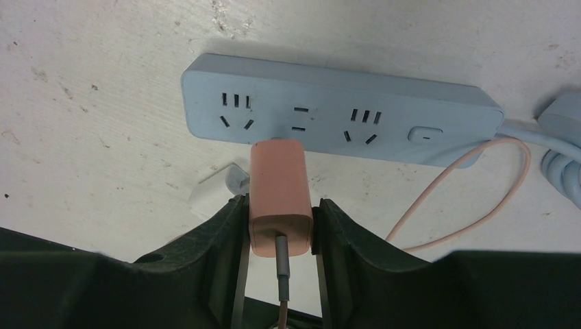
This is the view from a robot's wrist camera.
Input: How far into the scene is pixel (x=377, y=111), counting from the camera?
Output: around 159 millimetres
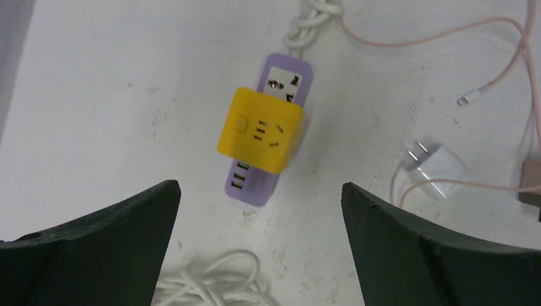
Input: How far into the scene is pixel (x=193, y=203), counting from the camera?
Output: around 336 millimetres
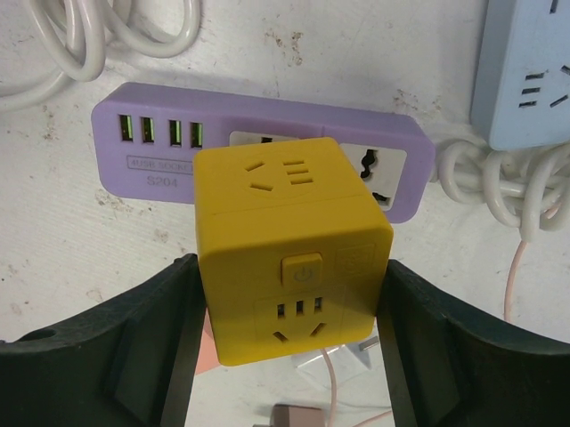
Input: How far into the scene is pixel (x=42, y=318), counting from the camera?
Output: around 282 millimetres
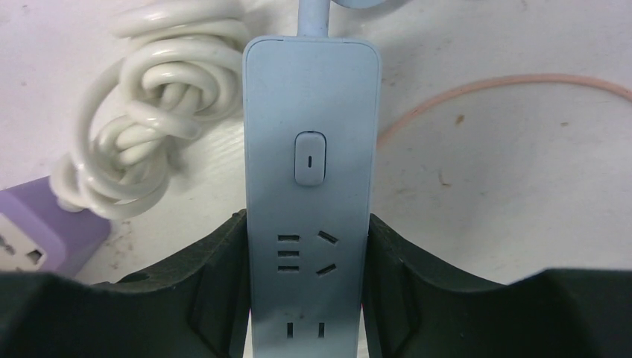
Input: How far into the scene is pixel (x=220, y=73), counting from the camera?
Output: around 126 millimetres
